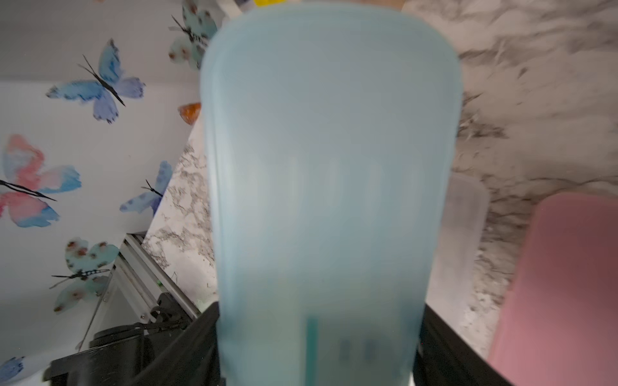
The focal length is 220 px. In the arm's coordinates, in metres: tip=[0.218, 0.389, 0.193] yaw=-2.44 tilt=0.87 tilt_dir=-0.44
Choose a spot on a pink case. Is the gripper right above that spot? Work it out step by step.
Pink case: at (554, 346)
Spot straight below the gripper: (381, 284)
Gap right in the picture ≈ 0.140 m
Gap up in the picture ≈ -0.041 m
Picture right, in the arm's axes = (cos(yaw), sin(yaw)) = (cos(-2.44), sin(-2.44)) = (-0.764, -0.645)
Picture up, in the arm's axes = (-sin(yaw), cos(yaw)) = (0.645, -0.764)
Move = gap right · picture right + gap up · picture up = 0.140 · (-0.764, -0.645) + (-0.041) · (0.645, -0.764) = (-0.133, -0.059) m
Target = tip + move = (0.218, 0.389) + (-0.133, -0.059) = (0.085, 0.330) m
Length of the move = √((-0.133)² + (-0.059)²) = 0.145 m
Lined up (within 0.02 m)? 0.145 ≥ 0.02, so no
